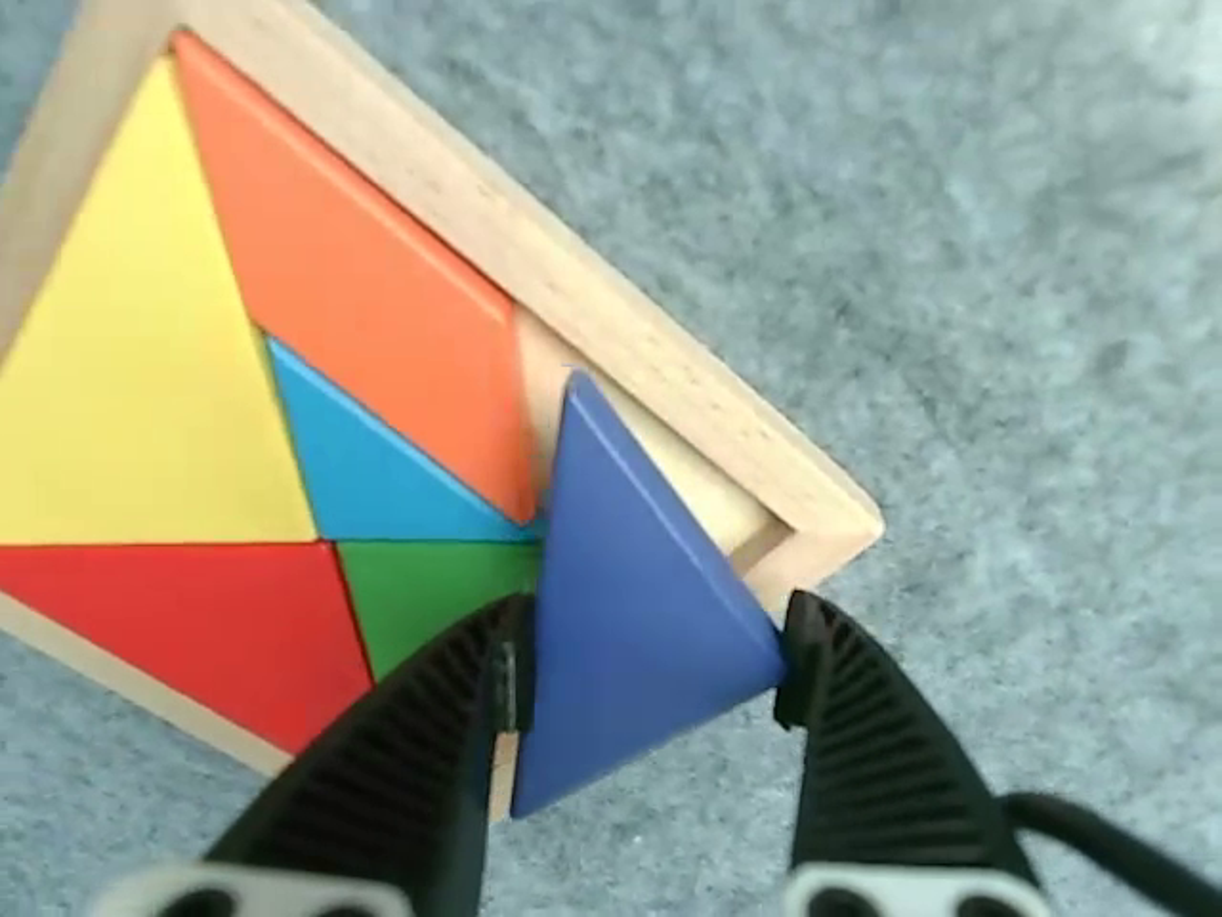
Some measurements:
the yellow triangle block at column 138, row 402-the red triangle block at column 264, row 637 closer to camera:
the yellow triangle block
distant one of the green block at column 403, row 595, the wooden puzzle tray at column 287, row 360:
the green block
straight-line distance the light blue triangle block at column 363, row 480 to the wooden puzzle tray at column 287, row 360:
0.021 m
